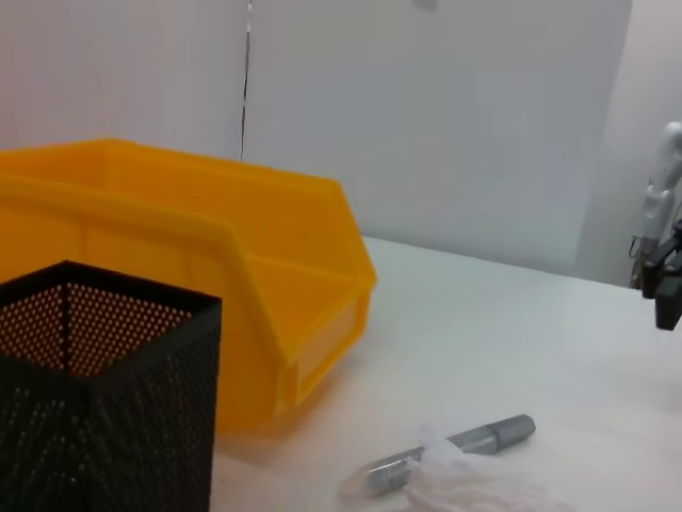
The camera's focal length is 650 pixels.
Between the point at (x=450, y=172) and the point at (x=76, y=492), which is nearer the lens?
A) the point at (x=450, y=172)
B) the point at (x=76, y=492)
B

Between the point at (x=287, y=484) and the point at (x=593, y=59), which is nearer the lens?
A) the point at (x=593, y=59)
B) the point at (x=287, y=484)
B

Between the point at (x=383, y=416) and the point at (x=205, y=40), which is nearer the lens?
A) the point at (x=383, y=416)
B) the point at (x=205, y=40)
A

From the camera, how far is the point at (x=434, y=313)?
A) 540mm
B) 903mm
A

how far is it the point at (x=450, y=172) to the point at (x=76, y=492)
A) 347mm
B) 208mm
C) 579mm
C

